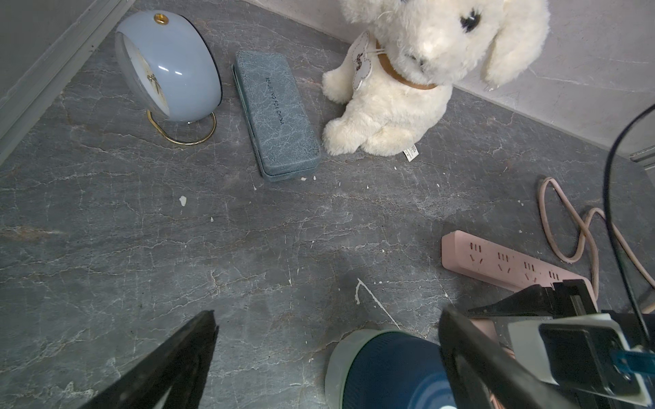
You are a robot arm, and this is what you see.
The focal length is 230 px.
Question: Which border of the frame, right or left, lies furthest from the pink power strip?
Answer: left

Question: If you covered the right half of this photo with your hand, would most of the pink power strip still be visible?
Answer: no

